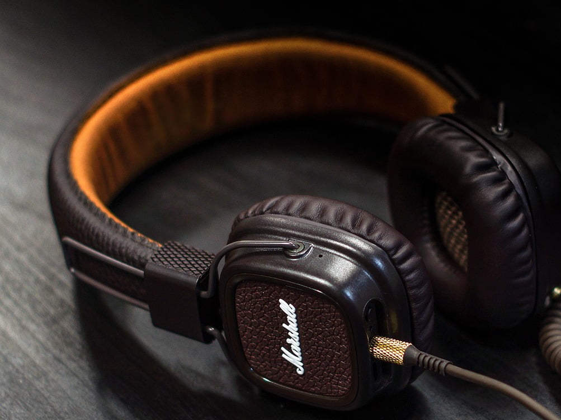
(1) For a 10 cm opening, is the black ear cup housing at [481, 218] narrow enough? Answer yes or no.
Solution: Yes
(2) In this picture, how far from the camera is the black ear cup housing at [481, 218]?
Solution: About 37.9 cm
